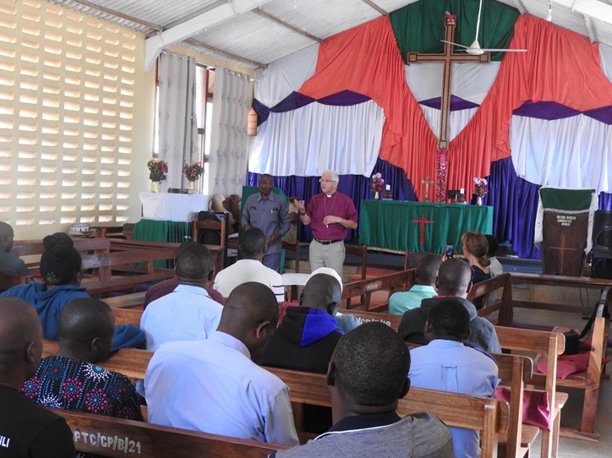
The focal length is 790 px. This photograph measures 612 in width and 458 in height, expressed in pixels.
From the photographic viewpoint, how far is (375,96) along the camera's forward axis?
1275cm

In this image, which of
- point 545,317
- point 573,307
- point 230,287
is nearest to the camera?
point 230,287

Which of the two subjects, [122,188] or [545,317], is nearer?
[545,317]

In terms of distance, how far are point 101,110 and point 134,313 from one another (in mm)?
6811

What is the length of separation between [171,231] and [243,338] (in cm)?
746

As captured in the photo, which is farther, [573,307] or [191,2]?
[191,2]

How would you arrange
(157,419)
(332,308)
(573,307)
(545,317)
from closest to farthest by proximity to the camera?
(157,419) < (332,308) < (573,307) < (545,317)

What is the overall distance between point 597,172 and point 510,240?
1.58 metres

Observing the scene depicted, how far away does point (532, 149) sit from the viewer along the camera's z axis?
39.3 ft

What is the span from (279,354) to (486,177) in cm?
979

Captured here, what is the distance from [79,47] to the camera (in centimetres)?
961

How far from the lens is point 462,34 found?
12.4 metres

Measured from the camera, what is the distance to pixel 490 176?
1226cm

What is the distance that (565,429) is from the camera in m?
4.78

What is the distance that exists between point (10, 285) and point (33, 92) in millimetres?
4942

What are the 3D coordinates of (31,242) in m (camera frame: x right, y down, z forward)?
(-2.93, 0.14, 8.45)

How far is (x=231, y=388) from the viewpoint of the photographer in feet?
6.75

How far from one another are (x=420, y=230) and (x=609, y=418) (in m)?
5.42

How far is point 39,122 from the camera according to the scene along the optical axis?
9.11 m

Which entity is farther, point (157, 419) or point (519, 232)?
point (519, 232)

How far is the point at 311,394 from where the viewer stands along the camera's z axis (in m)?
2.59

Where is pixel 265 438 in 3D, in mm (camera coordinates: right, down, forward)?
(-104, 543, 2051)

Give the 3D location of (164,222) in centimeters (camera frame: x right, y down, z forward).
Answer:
(-169, -8, 948)
